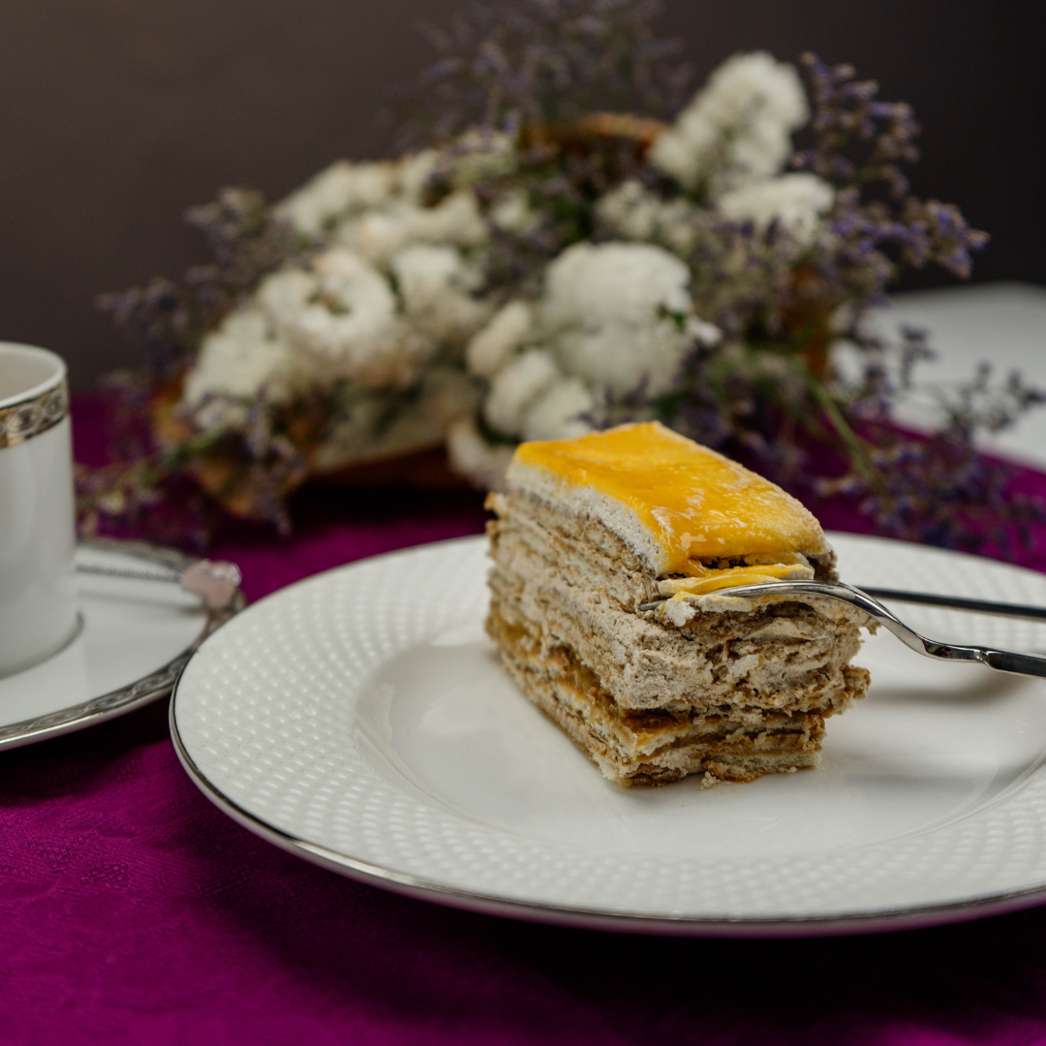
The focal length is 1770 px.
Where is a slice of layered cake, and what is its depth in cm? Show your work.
Pixel: (691, 632)
Edges: (511, 467), (819, 746)
Apparent size = √((819 - 511)² + (746 - 467)²) = 416 px
Actual size ≈ 8.3 cm
Distance = focal length × actual size / apparent size = 1770 × 8.3 / 416 = 35.3 cm
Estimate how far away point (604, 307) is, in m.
0.47
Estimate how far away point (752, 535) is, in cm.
34.0
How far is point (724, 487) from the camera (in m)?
0.35
